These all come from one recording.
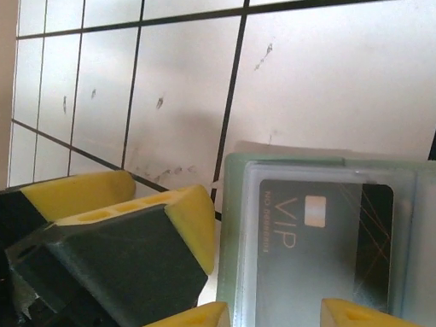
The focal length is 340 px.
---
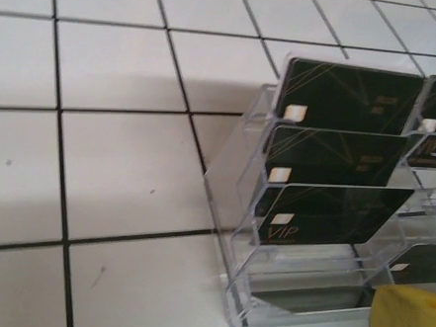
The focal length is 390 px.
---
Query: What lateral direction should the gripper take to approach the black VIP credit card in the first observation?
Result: right
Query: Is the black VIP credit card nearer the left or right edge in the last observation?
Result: right
